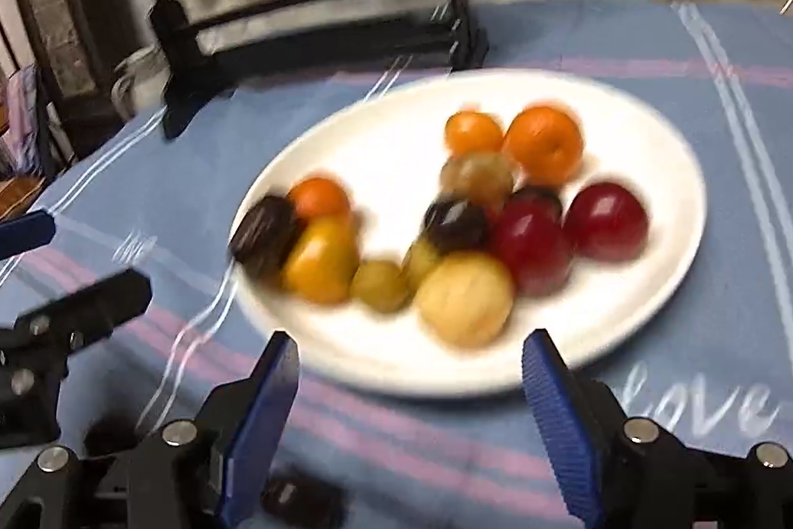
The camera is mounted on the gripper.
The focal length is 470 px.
Would the dark cherry at 455,223 make it through a 1.2 centimeters-wide passage?

no

What's the z-distance of the large dark round fruit at 604,223 from the camera, in centimetres? No need to be exact. Tell me briefly.

It's roughly 20 centimeters from the lens.

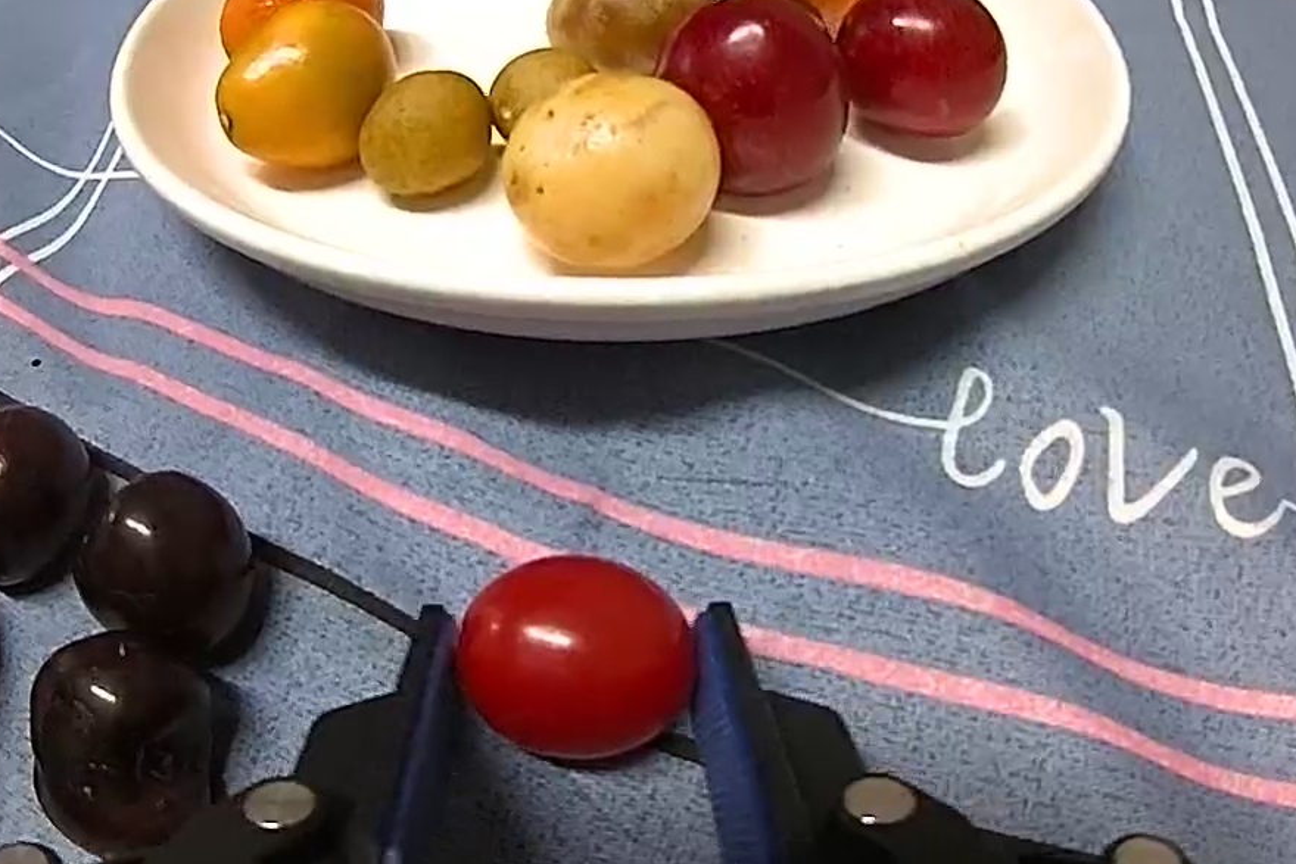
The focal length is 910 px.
Would the red tomato at 573,654 make it through a 1.8 centimeters-wide passage?

no

What's the z-distance of the dark cherry at 131,727 from the camera, in centimetres? No need to be exact. Tell me briefly.

It's roughly 10 centimeters from the lens.

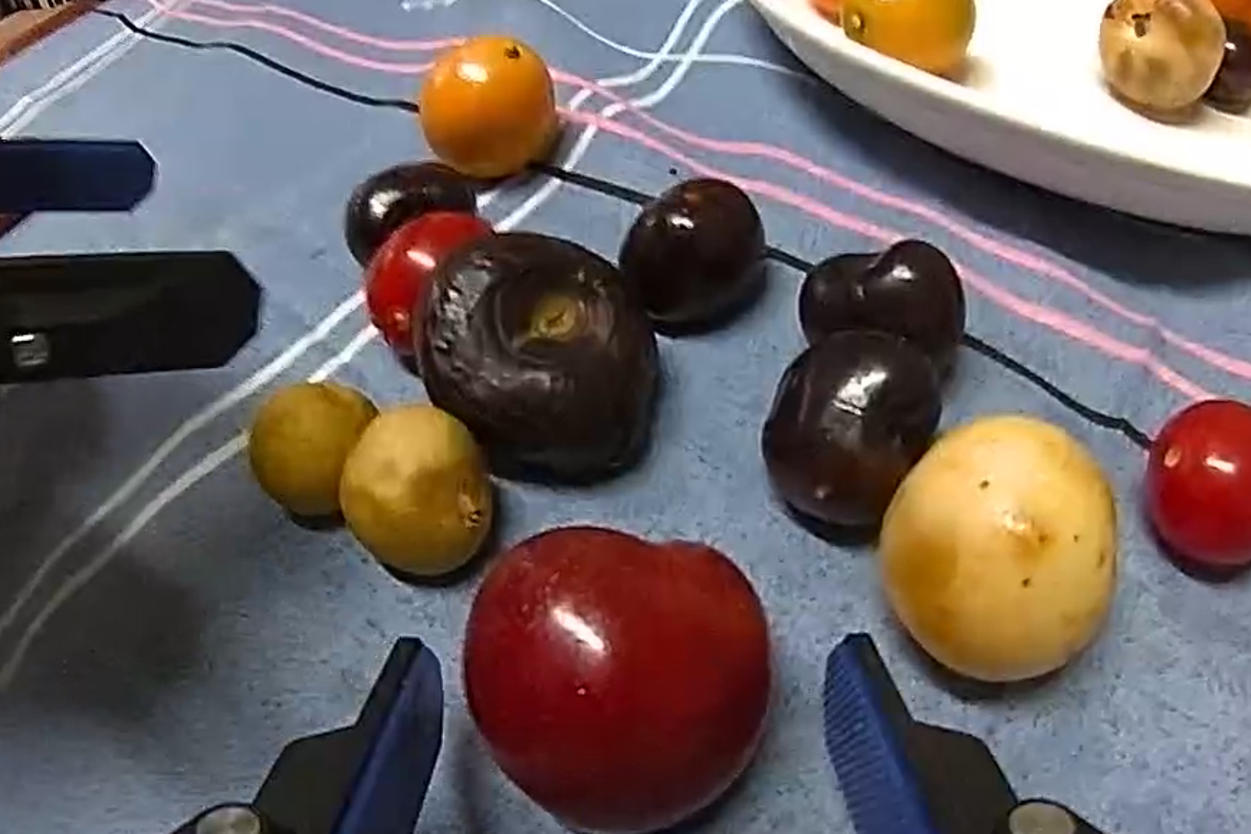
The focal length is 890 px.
Would the big dark fruit at 535,347 make it through a 2 centimeters-wide passage?

no

What's the z-distance of the dark red apple at 616,659 from the camera, in centimetres? No need to be exact. Tell me briefly.

It's roughly 10 centimeters from the lens.

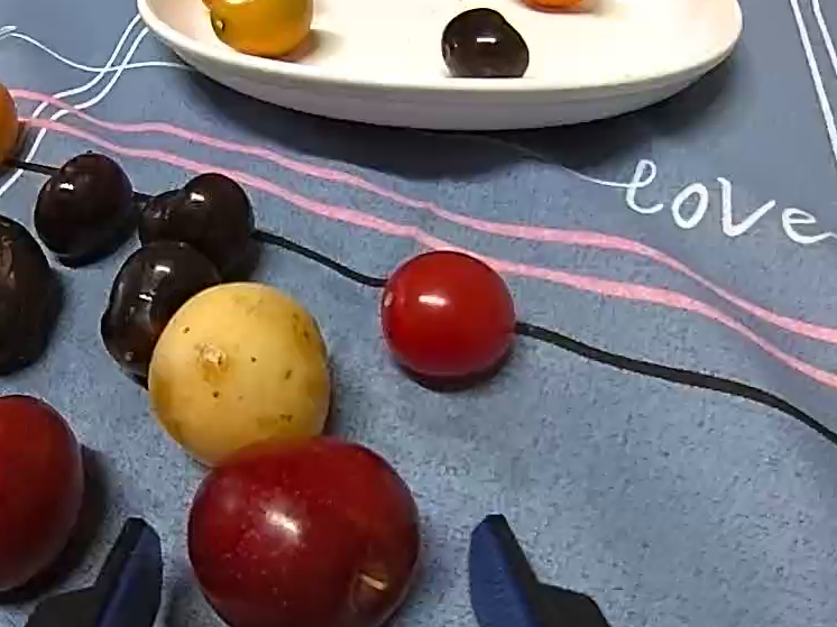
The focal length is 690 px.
Would the cherry tomato at 443,306 make it through a 4 centimeters-wide passage?

yes

What's the z-distance of the pale yellow fruit at 238,371 from the camera, in centimetres? No need to be exact. Tell me briefly.

It's roughly 12 centimeters from the lens.

